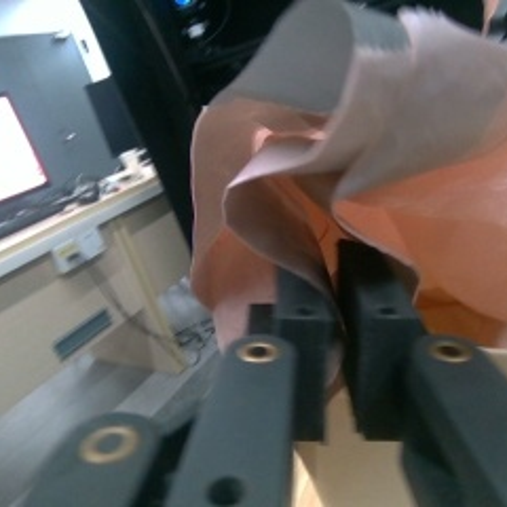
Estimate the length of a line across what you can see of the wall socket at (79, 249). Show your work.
Physical size ≈ 15.8 cm
Opposite edges: (55, 262), (100, 238)
Apparent size = √((100 - 55)² + (262 - 238)²) = 51 px
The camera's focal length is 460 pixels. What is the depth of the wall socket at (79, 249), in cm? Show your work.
Depth = focal length × physical size / apparent size = 460 × 15.8 / 51 = 142.5 cm
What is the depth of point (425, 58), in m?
0.073
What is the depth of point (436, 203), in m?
0.093
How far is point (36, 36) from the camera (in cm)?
473.2
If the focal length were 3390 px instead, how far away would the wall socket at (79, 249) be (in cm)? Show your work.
Depth = focal length × physical size / apparent size = 3390 × 15.8 / 51 = 1050.2 cm
